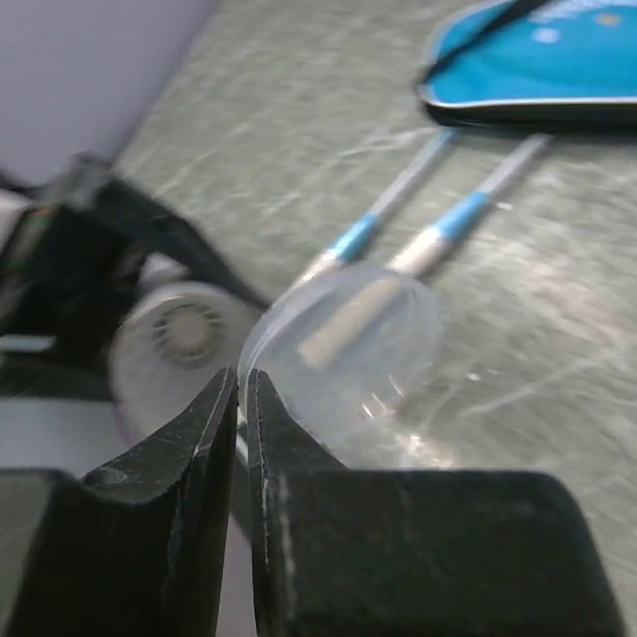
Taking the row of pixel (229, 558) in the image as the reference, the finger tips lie above it.
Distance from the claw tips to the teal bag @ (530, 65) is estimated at 15 in.
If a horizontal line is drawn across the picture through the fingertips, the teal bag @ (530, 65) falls above it.
